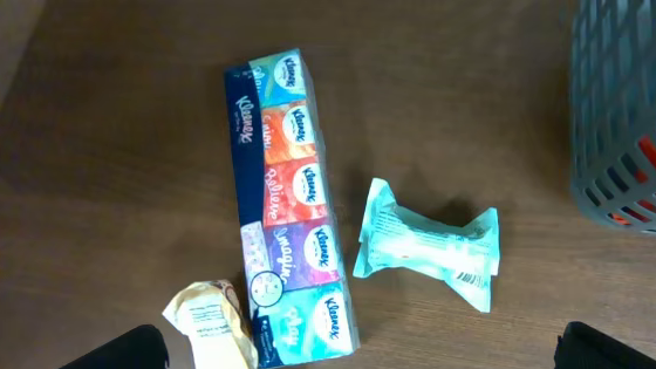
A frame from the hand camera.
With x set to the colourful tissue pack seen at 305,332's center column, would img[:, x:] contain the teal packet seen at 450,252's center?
yes

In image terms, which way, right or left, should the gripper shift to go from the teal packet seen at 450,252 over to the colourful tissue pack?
left

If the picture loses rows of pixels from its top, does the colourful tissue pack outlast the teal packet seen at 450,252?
yes

